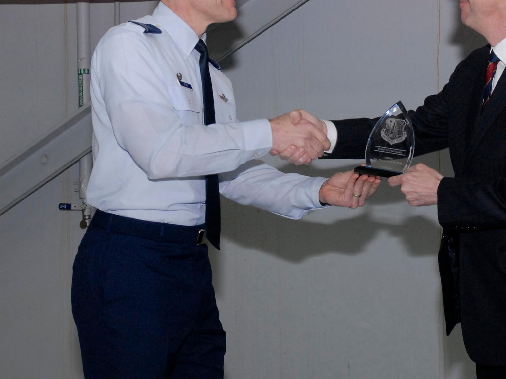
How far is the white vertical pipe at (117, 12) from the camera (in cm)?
351.8
